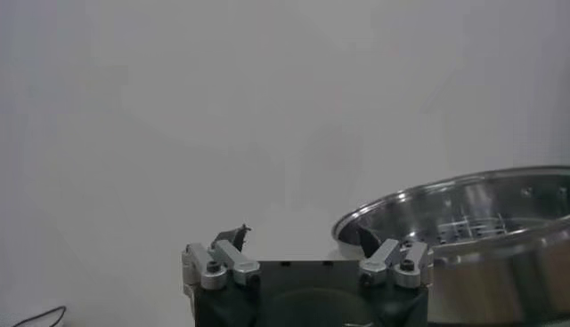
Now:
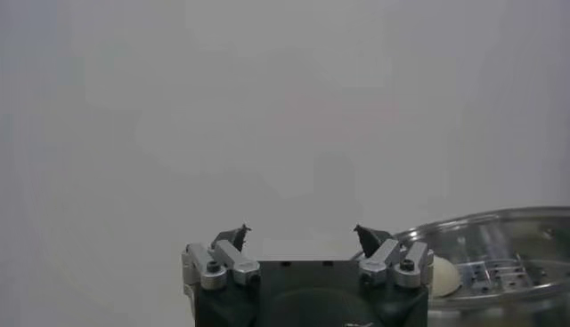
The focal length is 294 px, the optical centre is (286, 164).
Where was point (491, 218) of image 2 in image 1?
[476, 179]
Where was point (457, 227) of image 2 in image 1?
[444, 189]
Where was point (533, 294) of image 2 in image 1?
[507, 240]
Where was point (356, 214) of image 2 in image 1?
[347, 180]
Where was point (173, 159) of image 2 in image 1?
[162, 126]
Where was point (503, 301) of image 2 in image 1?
[481, 247]
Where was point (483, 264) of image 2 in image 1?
[466, 223]
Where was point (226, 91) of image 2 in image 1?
[215, 55]
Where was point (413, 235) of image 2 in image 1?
[401, 196]
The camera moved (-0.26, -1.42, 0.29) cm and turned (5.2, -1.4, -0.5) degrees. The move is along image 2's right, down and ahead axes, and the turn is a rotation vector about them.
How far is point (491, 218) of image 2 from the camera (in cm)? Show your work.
Match in image 1: (476, 179)
Lens distortion: small
Corrected for the turn = (476, 179) rotated by (-5.2, 1.4, 0.5) degrees = (488, 208)
Shift in y = 208 - 218 = -10 px
Pixels from centre = 208 - 164 = 44 px
Depth = (focal length * move down - pixels from centre * move ahead) / shift = (294 * (-1.42) - 44 * 0.29) / (-10) = (-417.48 - 12.76) / (-10) = -430.24 / (-10) = 43.0 cm
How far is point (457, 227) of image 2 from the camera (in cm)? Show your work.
Match in image 1: (444, 189)
Lens distortion: small
Corrected for the turn = (444, 189) rotated by (-5.2, 1.4, 0.5) degrees = (455, 218)
Shift in y = 218 - 227 = -9 px, too small to triangulate
Estimated depth ~ 46.4 cm
